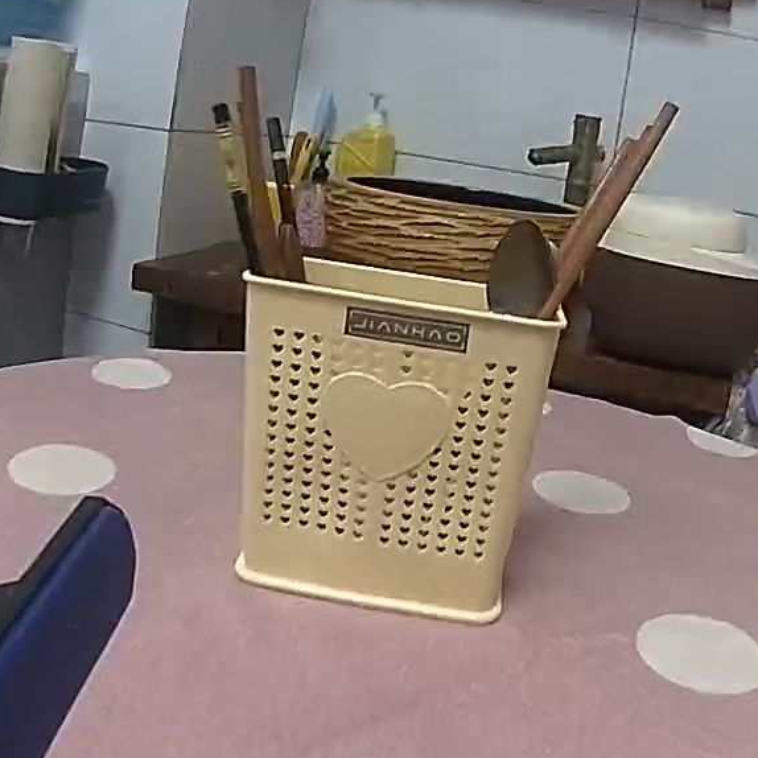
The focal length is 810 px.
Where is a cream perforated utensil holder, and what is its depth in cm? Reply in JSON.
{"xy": [395, 402], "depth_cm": 35.3}
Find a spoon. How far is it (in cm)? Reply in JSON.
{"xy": [520, 270], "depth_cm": 38.1}
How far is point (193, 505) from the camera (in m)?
0.444
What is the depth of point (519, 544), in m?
0.462
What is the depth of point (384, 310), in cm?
34.6
